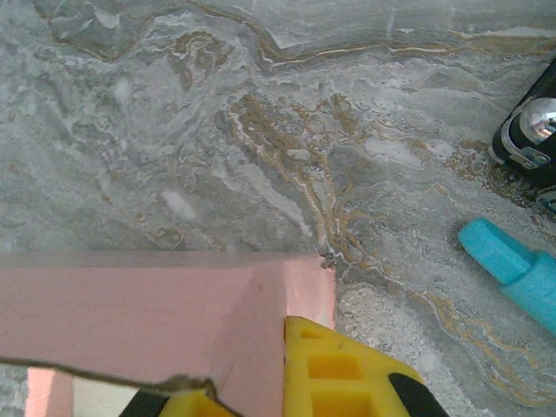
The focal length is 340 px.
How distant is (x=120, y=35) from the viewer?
285mm

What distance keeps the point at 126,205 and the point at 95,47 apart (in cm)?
14.3

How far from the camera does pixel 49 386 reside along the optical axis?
0.246m

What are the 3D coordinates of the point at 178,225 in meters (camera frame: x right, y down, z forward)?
(-0.075, 0.012, 0.254)

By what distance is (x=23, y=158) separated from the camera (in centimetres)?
29.0

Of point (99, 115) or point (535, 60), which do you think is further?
point (99, 115)

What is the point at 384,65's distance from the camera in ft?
0.777

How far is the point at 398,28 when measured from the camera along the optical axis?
238mm

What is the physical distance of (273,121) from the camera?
0.248 m

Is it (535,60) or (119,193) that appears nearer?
(535,60)

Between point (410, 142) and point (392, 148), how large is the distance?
1.3cm

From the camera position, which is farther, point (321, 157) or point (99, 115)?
point (99, 115)

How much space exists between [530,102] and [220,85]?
0.199 meters

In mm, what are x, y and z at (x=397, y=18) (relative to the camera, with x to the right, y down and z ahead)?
(84, -135, 239)

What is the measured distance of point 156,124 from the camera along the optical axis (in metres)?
0.268

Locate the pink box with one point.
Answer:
[131, 314]

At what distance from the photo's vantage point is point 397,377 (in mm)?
62

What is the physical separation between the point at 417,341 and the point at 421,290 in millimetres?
32
